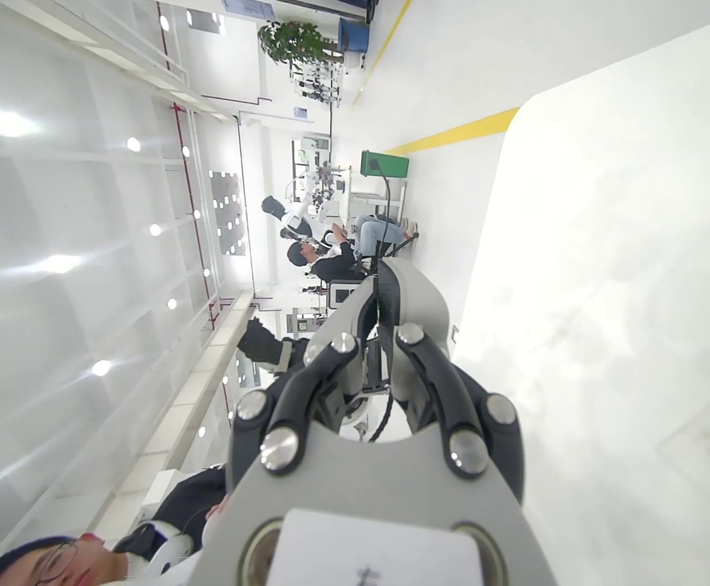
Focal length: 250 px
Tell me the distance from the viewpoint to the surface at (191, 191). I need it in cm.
607.1 cm, roughly.
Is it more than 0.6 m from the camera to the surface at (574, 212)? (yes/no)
No
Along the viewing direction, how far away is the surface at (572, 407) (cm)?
Roughly 27.8 cm.
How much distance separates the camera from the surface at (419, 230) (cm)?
It's about 230.6 cm away.
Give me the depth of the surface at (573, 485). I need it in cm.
It's about 27.6 cm away.
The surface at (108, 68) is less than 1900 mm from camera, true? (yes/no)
No
